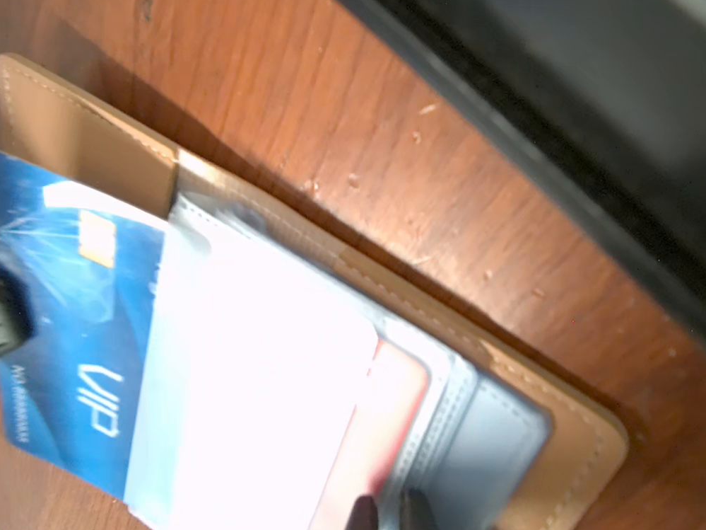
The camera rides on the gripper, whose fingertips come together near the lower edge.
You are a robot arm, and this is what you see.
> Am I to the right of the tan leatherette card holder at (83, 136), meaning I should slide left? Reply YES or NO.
YES
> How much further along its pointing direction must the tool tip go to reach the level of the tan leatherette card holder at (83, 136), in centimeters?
5.6 cm
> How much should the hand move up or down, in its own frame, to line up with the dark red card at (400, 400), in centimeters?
up by 2.1 cm
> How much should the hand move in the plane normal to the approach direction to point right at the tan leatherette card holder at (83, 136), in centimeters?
left by 7.5 cm and up by 5.8 cm
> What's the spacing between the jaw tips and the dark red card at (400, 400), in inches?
0.9 in
